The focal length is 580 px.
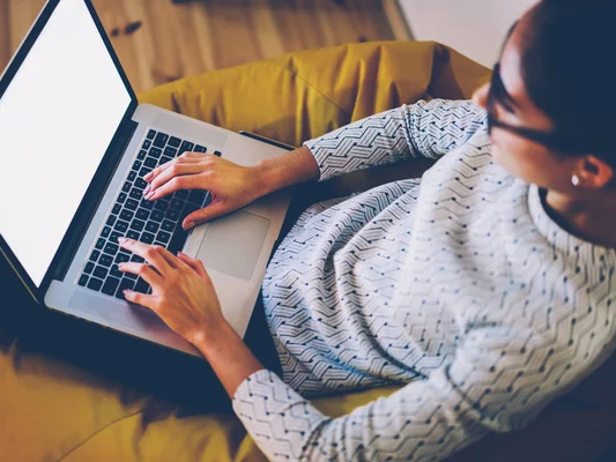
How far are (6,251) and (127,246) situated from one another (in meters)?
0.18

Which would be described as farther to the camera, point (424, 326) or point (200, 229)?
point (200, 229)

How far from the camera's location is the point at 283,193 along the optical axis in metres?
1.06

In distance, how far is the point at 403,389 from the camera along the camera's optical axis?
719mm

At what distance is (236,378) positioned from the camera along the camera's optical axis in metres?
0.80

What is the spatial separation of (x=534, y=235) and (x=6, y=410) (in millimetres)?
790

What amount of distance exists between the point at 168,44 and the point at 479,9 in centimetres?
91

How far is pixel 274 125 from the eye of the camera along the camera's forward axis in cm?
121

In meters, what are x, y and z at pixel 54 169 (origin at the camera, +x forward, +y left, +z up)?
(0.85, 0.37, 0.09)

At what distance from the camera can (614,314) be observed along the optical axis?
0.67m

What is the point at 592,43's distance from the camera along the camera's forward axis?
53 centimetres

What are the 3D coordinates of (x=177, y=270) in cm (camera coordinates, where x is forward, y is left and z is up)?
(85, 19, -6)

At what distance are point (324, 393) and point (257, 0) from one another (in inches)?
56.8

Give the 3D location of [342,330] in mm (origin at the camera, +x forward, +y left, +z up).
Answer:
(870, -52, -149)

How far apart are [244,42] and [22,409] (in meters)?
1.32

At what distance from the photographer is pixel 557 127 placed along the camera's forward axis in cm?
59

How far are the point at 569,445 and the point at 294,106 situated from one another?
2.60ft

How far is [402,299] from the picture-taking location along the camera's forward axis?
2.56 feet

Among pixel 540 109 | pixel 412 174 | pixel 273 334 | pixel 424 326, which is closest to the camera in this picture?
pixel 540 109

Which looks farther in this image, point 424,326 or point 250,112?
point 250,112

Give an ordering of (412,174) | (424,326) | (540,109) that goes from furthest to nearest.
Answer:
(412,174) → (424,326) → (540,109)

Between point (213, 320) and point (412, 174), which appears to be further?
point (412, 174)

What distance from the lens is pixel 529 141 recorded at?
0.62m
